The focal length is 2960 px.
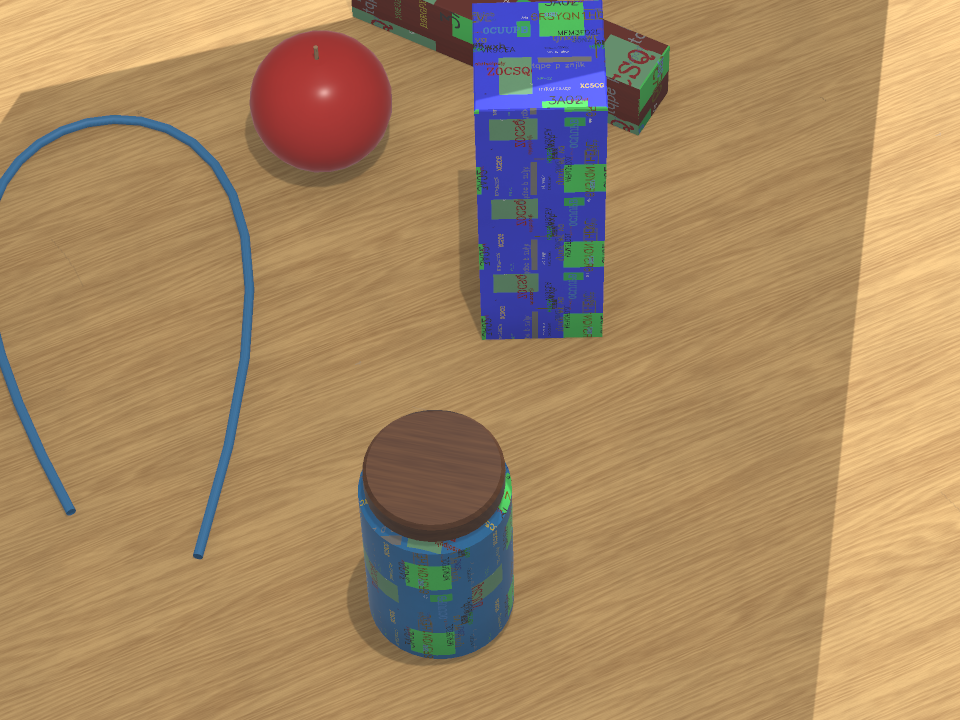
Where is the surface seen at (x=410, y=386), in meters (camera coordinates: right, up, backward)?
(-0.040, -0.015, -1.685)

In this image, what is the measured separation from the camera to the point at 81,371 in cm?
169.5

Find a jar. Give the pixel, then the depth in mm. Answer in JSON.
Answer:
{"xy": [437, 534], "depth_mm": 1479}

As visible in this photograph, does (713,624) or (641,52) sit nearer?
(713,624)

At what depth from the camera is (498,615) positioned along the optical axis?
5.149ft

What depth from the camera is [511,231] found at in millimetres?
1617

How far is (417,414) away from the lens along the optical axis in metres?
1.513

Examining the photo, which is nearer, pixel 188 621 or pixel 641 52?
pixel 188 621

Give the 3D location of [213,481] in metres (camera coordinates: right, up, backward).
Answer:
(-0.148, -0.067, -1.646)

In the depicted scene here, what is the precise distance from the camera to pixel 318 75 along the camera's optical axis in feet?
5.636

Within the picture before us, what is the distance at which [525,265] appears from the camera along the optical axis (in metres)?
1.643

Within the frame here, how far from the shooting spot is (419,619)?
1545 millimetres

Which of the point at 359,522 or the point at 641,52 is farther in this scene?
the point at 641,52

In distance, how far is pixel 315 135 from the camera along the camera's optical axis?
172.0 cm

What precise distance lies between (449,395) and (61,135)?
30.3 centimetres

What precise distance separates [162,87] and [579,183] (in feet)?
1.137

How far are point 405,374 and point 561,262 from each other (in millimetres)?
118

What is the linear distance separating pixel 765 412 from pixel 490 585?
8.78 inches
